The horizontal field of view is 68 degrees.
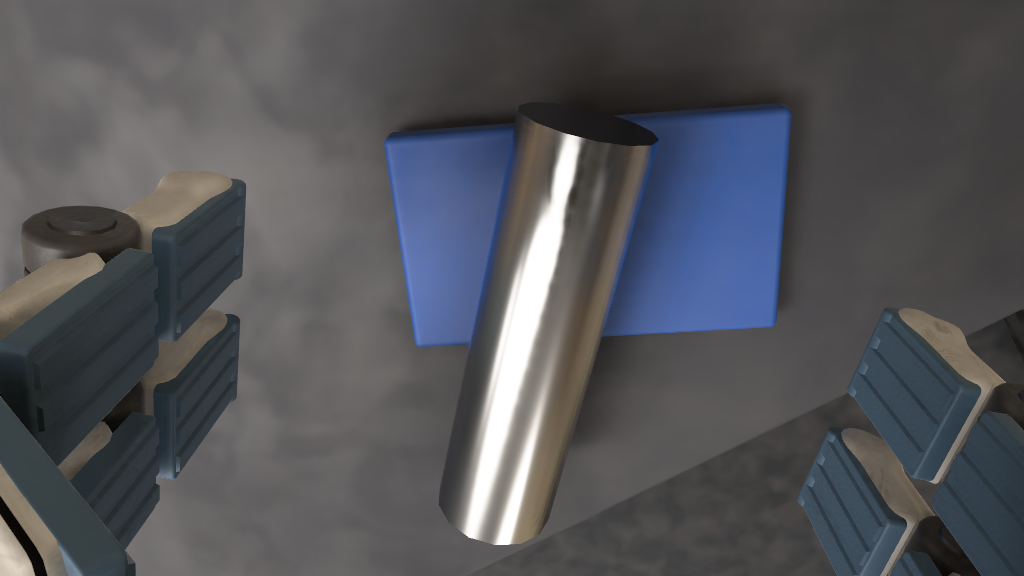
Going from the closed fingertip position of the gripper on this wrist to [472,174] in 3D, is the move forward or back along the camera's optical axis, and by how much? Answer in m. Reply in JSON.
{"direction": "forward", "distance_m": 0.040}

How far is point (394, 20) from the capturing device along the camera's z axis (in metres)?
0.182

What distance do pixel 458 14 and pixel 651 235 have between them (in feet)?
0.238

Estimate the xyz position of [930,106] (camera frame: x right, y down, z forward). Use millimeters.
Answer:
(103, -45, 186)

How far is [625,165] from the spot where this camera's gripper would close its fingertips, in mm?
42

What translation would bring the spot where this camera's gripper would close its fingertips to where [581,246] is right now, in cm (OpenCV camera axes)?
(0.8, -2.2, 1.4)

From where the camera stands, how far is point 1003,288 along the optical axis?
0.676 ft

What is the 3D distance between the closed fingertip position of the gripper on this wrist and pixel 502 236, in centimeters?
3.4

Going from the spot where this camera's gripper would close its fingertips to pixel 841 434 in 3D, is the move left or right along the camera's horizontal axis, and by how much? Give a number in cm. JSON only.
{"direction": "right", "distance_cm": 6.0}

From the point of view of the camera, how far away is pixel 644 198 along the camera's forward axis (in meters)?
0.190

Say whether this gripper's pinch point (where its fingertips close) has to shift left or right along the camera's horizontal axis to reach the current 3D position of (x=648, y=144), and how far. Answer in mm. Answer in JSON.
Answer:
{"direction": "right", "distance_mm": 22}

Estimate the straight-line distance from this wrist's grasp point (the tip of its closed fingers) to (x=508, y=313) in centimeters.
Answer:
2.6

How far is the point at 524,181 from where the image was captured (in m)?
0.161

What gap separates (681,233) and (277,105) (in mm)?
108

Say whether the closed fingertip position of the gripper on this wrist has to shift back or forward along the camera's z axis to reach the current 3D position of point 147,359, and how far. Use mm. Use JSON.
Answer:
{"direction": "back", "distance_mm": 41}

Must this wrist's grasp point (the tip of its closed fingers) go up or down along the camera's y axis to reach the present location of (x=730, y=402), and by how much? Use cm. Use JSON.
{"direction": "down", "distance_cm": 2.1}

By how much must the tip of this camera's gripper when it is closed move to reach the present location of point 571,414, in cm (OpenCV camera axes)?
(0.8, 1.9, 3.9)

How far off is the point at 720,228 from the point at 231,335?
120mm

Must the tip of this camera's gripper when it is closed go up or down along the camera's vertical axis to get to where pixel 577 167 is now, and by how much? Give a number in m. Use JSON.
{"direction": "up", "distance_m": 0.038}

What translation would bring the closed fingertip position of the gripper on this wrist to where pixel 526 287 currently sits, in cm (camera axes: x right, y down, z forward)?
(-0.3, -1.3, 1.9)
